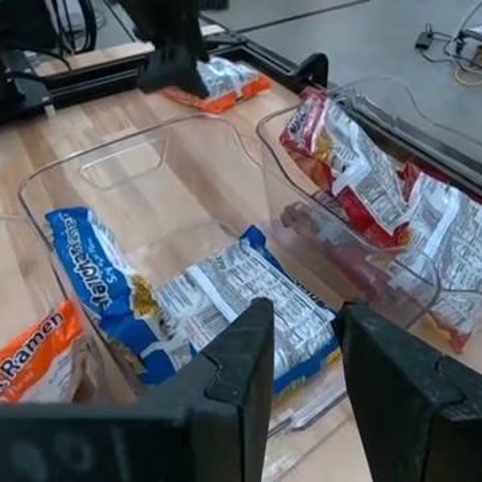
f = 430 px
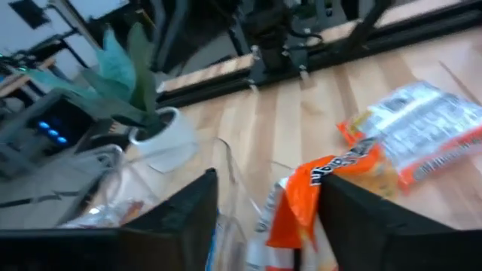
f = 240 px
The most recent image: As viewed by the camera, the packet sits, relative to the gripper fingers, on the right.
